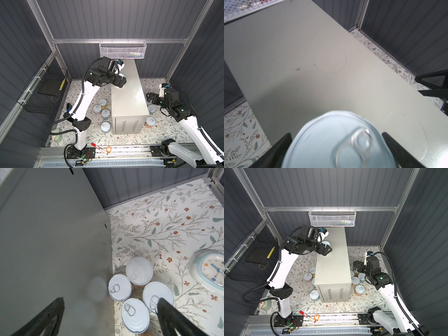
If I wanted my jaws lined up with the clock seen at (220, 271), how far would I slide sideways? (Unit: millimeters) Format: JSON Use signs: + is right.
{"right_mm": 286}
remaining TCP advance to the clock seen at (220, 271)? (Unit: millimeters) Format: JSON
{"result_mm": 130}
